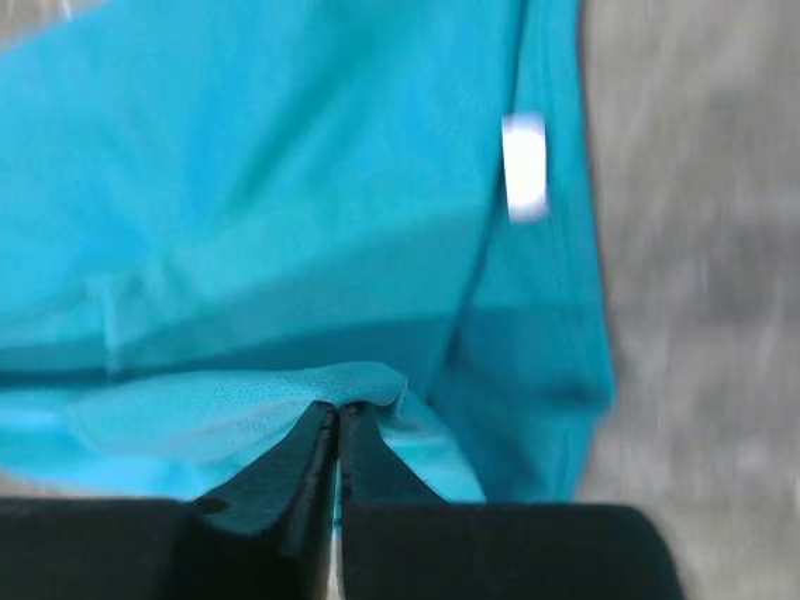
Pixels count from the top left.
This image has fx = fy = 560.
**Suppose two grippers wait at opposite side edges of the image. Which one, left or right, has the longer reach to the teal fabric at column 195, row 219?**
Right

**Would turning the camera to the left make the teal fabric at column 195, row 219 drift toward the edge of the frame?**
No

